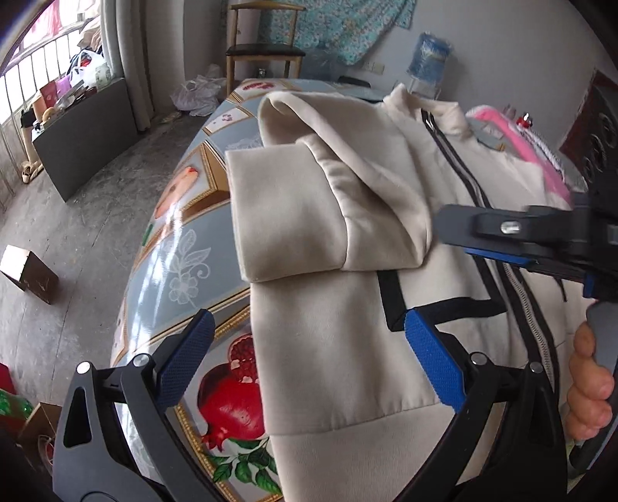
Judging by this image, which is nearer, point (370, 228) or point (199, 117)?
point (370, 228)

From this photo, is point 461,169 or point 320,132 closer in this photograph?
point 320,132

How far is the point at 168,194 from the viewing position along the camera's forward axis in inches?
8.42

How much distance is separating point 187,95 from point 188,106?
0.237ft

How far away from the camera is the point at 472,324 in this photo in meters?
0.124

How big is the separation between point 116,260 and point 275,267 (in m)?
0.804

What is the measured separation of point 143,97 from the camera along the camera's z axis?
0.905 meters

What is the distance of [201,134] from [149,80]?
146.1 cm

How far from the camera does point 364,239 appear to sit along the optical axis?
0.491 feet

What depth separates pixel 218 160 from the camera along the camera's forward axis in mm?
223

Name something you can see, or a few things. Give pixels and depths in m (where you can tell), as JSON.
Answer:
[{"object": "cream zip-up jacket", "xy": [340, 340], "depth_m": 0.128}, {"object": "wooden chair", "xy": [263, 50], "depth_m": 0.902}, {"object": "dark bench", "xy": [85, 131]}, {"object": "patterned table", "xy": [182, 247], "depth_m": 0.161}, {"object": "brown box", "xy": [27, 270]}, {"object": "water bottle", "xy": [429, 58]}]

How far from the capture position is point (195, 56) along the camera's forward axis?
101.1cm

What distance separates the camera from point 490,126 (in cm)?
47.7

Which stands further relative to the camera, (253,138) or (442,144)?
(442,144)

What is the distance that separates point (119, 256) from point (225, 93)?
1151 millimetres

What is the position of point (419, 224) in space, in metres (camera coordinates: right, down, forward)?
(0.083, -0.016, 0.168)

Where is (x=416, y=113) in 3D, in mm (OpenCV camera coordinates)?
(201, -249, 365)

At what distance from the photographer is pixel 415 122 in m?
0.347
